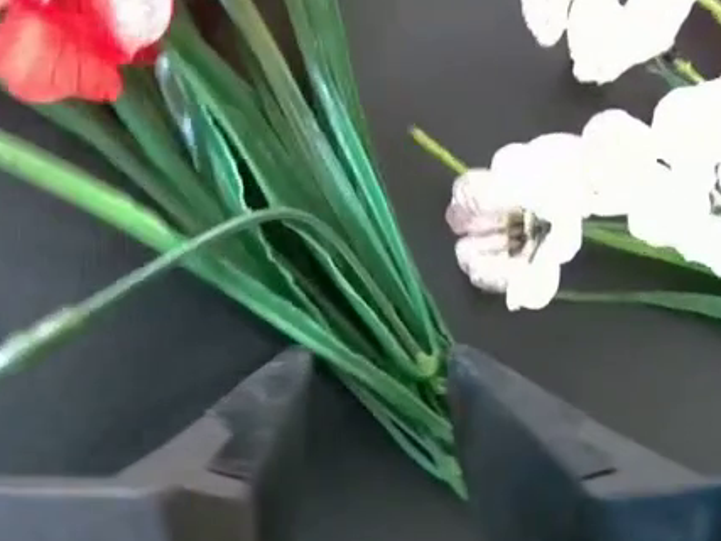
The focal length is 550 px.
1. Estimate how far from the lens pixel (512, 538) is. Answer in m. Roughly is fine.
0.08 m.
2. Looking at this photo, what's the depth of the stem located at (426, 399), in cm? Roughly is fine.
10 cm.
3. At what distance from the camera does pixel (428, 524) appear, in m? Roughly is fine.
0.10 m.
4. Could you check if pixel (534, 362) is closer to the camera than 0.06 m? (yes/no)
No.
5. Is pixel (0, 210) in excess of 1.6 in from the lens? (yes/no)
Yes.
